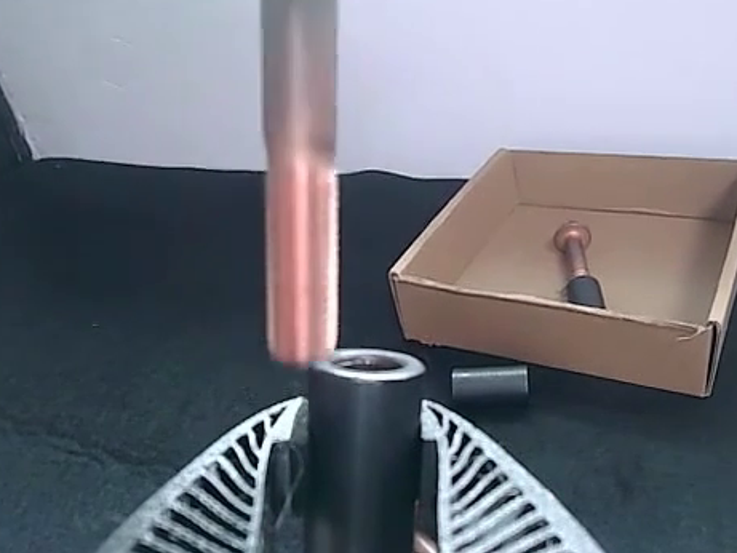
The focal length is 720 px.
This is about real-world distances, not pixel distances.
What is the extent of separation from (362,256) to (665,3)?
0.23 meters

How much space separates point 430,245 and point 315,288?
301mm

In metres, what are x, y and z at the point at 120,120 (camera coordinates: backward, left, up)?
(-0.675, 0.224, 0.141)

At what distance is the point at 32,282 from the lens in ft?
1.72

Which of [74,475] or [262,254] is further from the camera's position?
[262,254]

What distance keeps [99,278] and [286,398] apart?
212mm

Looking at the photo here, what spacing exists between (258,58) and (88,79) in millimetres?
195

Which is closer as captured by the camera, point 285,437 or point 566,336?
point 285,437

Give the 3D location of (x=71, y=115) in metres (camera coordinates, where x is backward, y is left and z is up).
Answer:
(-0.707, 0.280, 0.151)

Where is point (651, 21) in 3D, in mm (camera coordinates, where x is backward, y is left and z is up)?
(-409, -160, 144)

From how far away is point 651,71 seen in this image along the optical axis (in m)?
0.42

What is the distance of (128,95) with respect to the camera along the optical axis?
0.65m

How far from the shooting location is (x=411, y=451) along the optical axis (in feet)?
0.40

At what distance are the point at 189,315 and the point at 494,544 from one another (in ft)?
1.22

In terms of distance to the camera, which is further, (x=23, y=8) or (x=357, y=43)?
(x=23, y=8)

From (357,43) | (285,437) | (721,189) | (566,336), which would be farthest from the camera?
(357,43)

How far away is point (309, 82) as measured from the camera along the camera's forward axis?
86 millimetres

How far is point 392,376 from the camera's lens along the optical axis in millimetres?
118

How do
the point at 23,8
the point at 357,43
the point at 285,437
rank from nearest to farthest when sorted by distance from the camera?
1. the point at 285,437
2. the point at 357,43
3. the point at 23,8

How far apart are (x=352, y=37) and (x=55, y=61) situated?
317mm

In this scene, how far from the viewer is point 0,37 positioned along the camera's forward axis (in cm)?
69.2

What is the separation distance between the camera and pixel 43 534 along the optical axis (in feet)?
1.04

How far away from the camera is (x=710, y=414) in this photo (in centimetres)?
29.5
